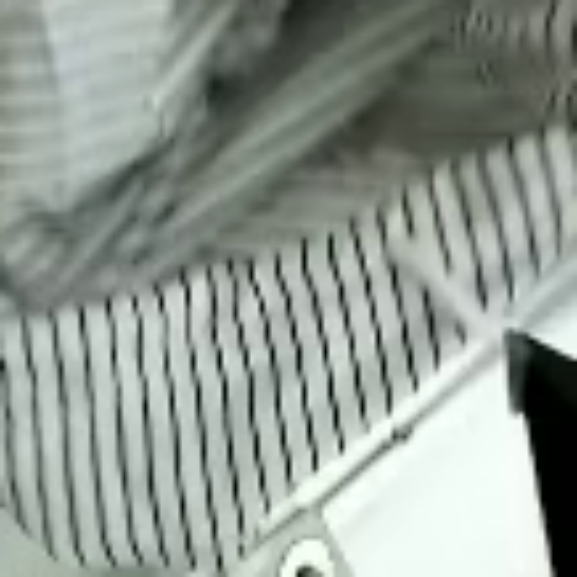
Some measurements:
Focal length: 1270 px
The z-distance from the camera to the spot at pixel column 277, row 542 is 0.422 m.
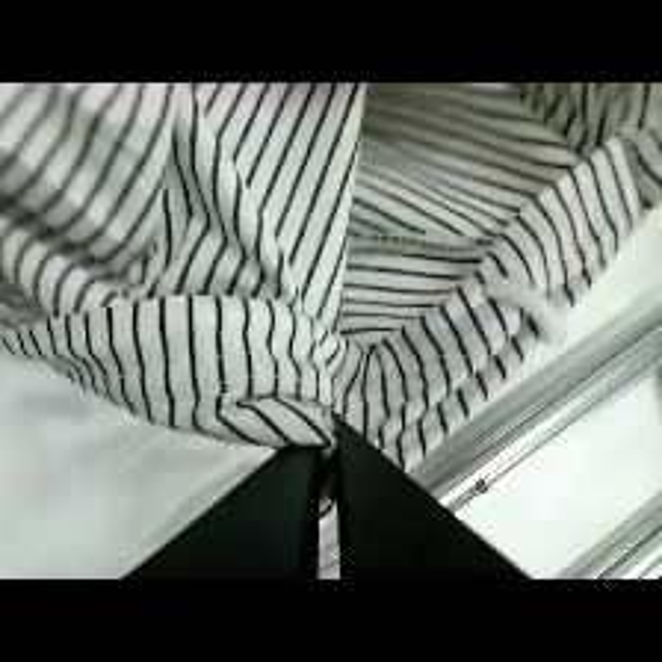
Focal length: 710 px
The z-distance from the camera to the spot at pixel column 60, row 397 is 0.262 m.
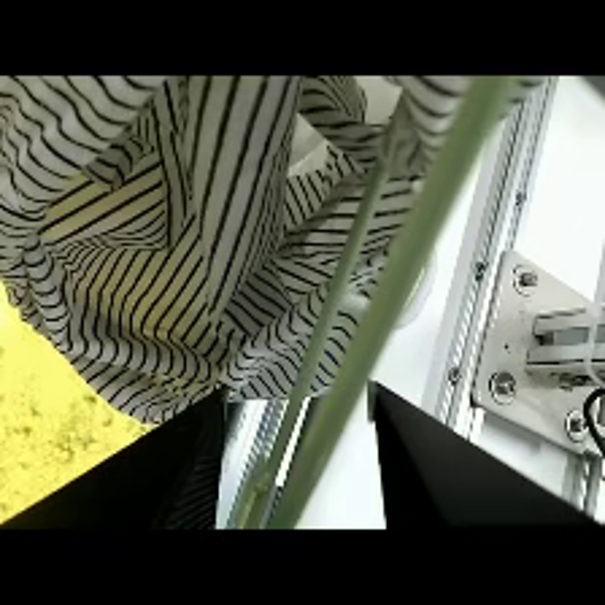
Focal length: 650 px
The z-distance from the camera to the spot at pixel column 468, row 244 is 0.400 m.
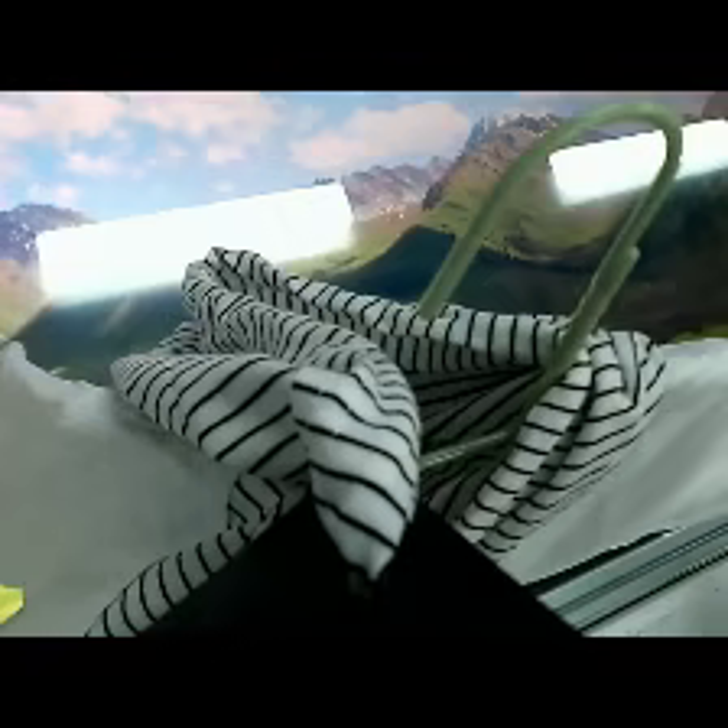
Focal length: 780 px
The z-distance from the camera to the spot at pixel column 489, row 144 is 0.723 m.
